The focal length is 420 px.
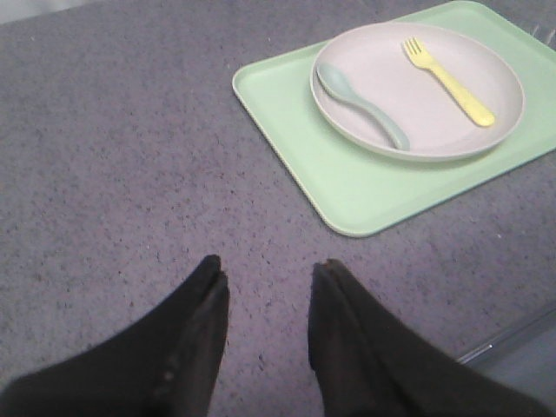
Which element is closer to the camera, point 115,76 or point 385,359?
point 385,359

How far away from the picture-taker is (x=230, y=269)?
1.176ft

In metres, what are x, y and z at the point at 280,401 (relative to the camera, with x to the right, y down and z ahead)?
(0.001, 0.147, 0.296)

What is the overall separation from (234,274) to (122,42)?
37.4cm

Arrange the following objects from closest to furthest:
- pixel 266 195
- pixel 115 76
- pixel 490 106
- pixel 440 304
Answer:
pixel 440 304, pixel 266 195, pixel 490 106, pixel 115 76

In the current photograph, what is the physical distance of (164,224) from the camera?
0.387 meters

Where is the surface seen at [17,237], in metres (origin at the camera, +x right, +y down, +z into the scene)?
(-0.231, 0.043, 0.380)

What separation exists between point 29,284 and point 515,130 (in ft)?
1.587

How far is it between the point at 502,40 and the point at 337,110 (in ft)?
0.847

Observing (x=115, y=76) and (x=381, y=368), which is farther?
(x=115, y=76)

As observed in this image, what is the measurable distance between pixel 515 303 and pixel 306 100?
0.285 m

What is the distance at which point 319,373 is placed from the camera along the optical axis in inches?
4.43

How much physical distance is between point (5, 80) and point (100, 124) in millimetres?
154

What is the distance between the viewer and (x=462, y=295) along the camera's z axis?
34.2 centimetres

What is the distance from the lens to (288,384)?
0.304 m

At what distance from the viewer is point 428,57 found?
51.8 centimetres

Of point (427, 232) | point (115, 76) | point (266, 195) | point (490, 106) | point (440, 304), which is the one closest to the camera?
point (440, 304)

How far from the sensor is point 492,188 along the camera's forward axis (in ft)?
1.337

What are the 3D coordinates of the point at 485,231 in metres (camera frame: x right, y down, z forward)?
(0.182, 0.037, 0.379)

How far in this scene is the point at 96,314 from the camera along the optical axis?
33.6 centimetres

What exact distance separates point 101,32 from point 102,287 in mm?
380

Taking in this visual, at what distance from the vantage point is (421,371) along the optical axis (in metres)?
0.069

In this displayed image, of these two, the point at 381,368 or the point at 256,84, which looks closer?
the point at 381,368
